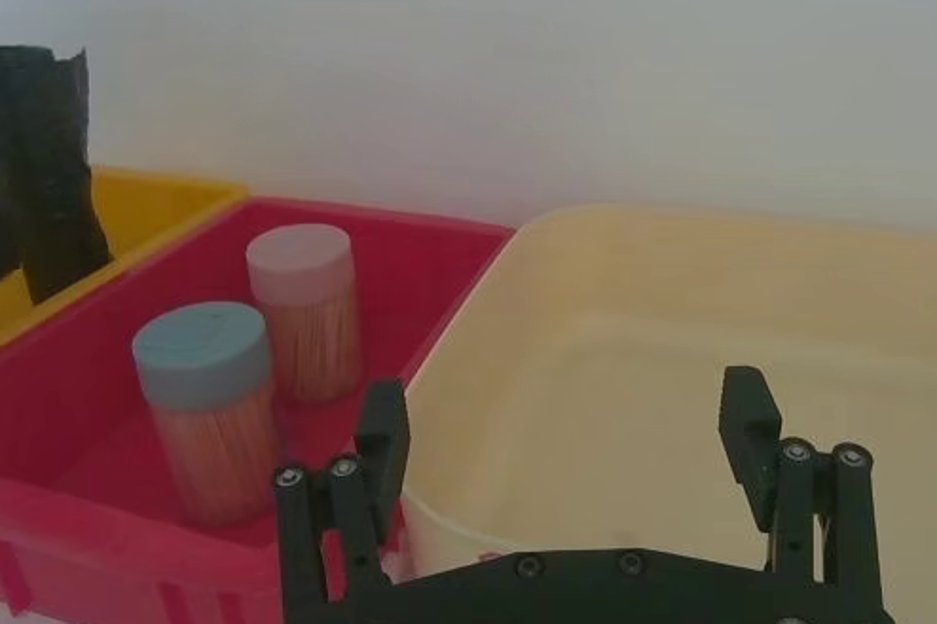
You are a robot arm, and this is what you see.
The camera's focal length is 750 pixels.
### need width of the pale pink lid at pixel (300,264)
That'd be about 4.7 centimeters.

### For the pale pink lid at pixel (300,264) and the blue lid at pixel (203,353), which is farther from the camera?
The pale pink lid is more distant.

